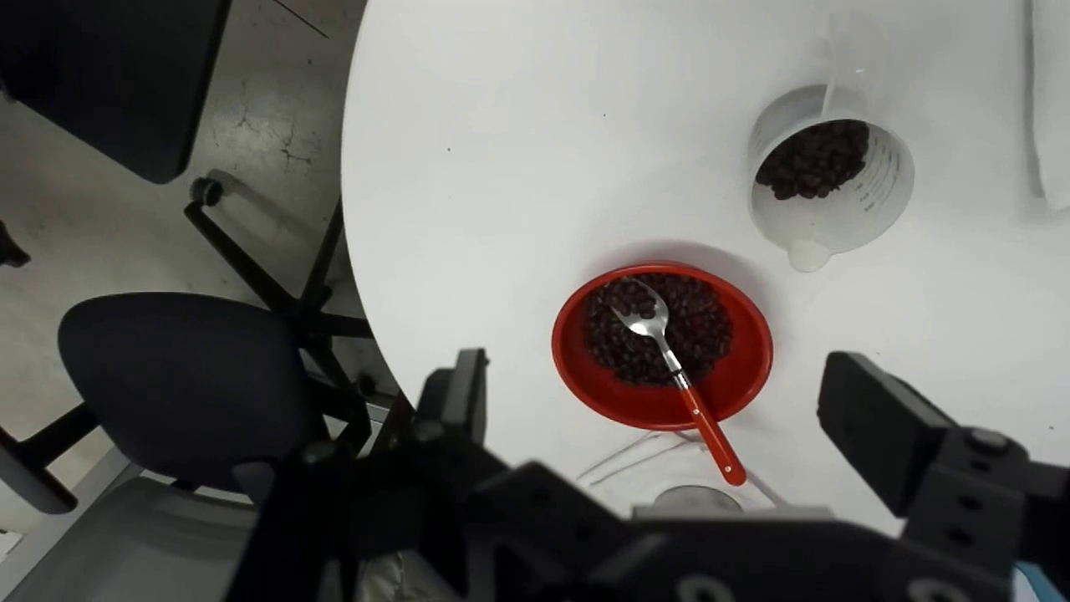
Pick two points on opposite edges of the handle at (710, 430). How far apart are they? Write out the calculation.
Real size ≈ 10.0 cm
Edges: (687, 387), (740, 485)
Apparent size = √((740 − 687)² + (485 − 387)²) = 111 px
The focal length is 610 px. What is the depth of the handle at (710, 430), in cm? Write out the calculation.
Distance = focal length × real size / apparent size = 610 × 10.0 / 111 = 55.0 cm
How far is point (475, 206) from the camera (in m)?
0.498
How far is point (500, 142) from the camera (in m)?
0.461
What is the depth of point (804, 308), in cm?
49.8
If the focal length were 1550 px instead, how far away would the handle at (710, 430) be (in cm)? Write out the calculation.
Distance = focal length × real size / apparent size = 1550 × 10.0 / 111 = 139.6 cm
